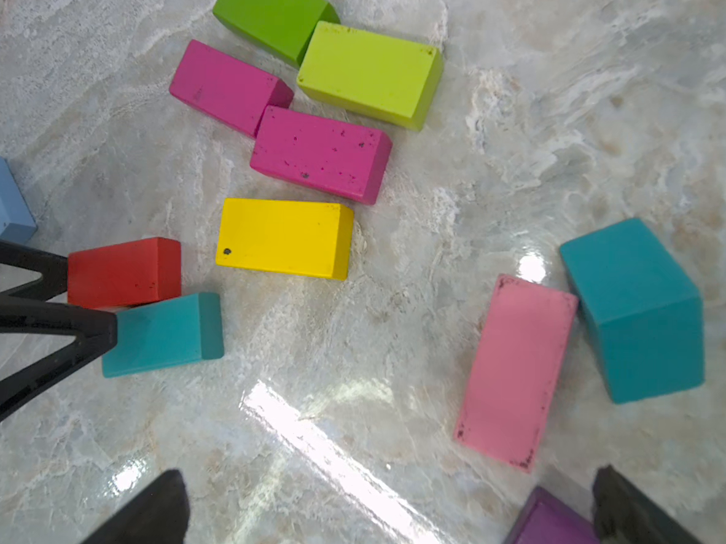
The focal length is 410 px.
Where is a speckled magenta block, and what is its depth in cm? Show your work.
Pixel: (330, 155)
Edge pixels: (311, 187), (330, 119)
Span in the image = √((330 − 311)² + (187 − 119)²) = 71 px
Real span ≈ 2.9 cm
Depth = focal length × real span ÷ span in the image = 410 × 2.9 ÷ 71 = 16.7 cm
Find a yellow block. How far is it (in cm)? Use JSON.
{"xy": [281, 236], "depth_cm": 18.3}
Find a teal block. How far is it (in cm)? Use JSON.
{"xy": [637, 293], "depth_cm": 13.1}
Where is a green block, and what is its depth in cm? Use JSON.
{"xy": [264, 8], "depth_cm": 20.0}
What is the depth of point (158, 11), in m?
0.241
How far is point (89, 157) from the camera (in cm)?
24.3
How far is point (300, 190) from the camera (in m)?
0.200
